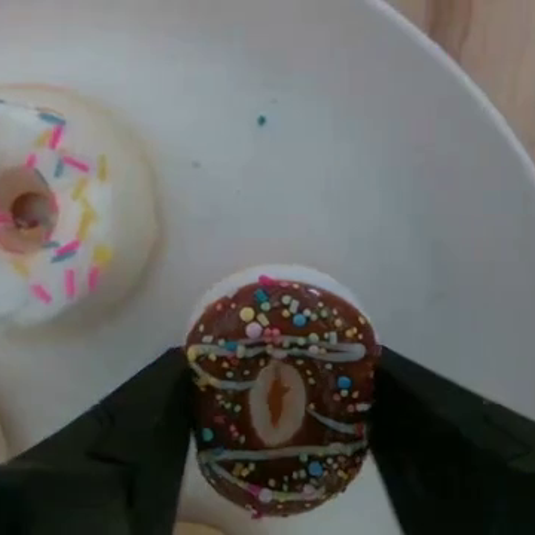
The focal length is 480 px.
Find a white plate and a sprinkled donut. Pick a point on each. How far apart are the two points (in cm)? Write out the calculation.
White plate: pixel (378, 187), depth: about 9.9 cm
Sprinkled donut: pixel (283, 347), depth: about 8.4 cm
Gap in the image plane: about 3.7 cm
Depth gap = 9.9 - 8.4 = 1.5 cm
Total distance = sqrt(gap in the image plane^2 + depth gap^2) = sqrt(3.7^2 + 1.5^2) = 4.0 cm
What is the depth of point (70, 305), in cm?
8.3
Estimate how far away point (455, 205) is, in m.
0.09
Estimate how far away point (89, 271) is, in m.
0.08
